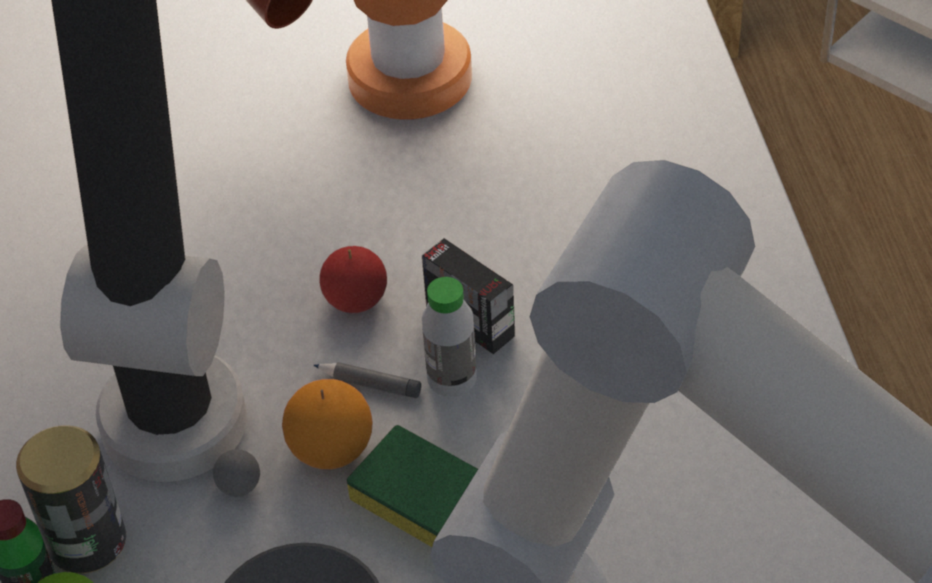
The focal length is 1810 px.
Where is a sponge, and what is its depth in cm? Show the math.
Position in the image: (411, 483)
Opposite edges: (386, 519), (430, 443)
Apparent size = sqrt((430 - 386)^2 + (519 - 443)^2) = 88 px
Real size ≈ 7.6 cm
Depth = focal length * real size / apparent size = 1810 * 7.6 / 88 = 156.3 cm
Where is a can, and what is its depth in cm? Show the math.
Position in the image: (71, 498)
Opposite edges: (32, 512), (111, 486)
Apparent size = sqrt((111 - 32)^2 + (512 - 486)^2) = 83 px
Real size ≈ 6.5 cm
Depth = focal length * real size / apparent size = 1810 * 6.5 / 83 = 141.7 cm
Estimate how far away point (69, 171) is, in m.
1.815
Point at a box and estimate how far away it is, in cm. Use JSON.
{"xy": [477, 292], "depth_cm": 158.7}
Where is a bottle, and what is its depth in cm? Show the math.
Position in the image: (448, 339)
Opposite edges: (423, 338), (473, 334)
Apparent size = sqrt((473 - 423)^2 + (338 - 334)^2) = 50 px
Real size ≈ 4.3 cm
Depth = focal length * real size / apparent size = 1810 * 4.3 / 50 = 155.7 cm
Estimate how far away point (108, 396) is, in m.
1.575
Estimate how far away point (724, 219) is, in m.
1.073
